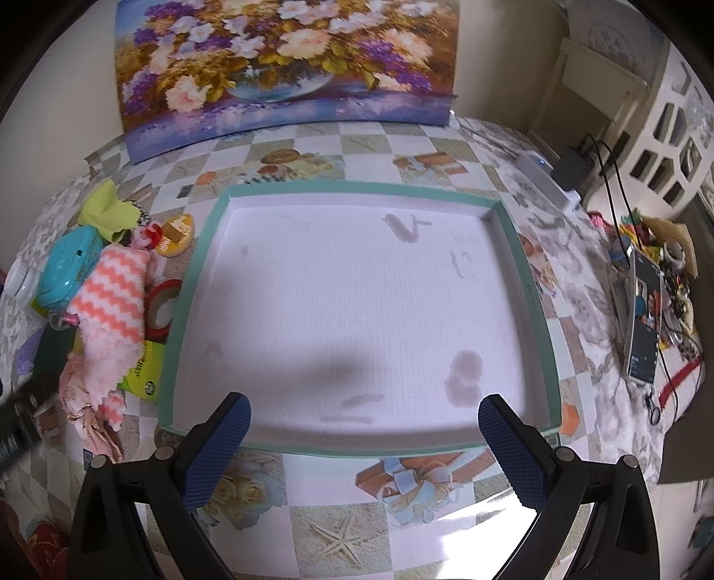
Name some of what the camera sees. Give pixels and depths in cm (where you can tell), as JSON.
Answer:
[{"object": "red tape roll", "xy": [160, 307], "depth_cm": 21.1}, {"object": "phone", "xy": [642, 321]}, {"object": "teal pouch", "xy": [67, 263]}, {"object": "yellow packet", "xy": [145, 370], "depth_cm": 16.2}, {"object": "yellow-green cloth", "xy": [105, 207]}, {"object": "flower painting", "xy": [285, 62]}]

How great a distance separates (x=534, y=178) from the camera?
1.070 feet

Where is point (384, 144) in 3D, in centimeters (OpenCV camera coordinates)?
(3.2, -23.8, 33.2)

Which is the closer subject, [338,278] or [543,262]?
[338,278]

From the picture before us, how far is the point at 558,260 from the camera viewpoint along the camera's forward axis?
0.868ft

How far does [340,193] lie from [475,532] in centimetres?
32.6

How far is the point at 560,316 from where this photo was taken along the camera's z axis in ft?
0.757

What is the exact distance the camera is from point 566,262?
0.265m

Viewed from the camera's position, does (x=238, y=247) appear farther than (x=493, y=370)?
Yes

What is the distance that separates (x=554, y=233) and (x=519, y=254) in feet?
0.414

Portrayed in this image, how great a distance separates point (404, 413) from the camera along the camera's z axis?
0.186 m

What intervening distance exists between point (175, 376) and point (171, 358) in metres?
0.014

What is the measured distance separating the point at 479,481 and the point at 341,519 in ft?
0.345

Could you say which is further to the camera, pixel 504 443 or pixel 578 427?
pixel 578 427

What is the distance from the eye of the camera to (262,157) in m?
0.312

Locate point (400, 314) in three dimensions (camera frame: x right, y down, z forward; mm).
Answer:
(31, 0, 219)

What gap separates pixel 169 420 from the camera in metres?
0.151

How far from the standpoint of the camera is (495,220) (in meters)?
0.262
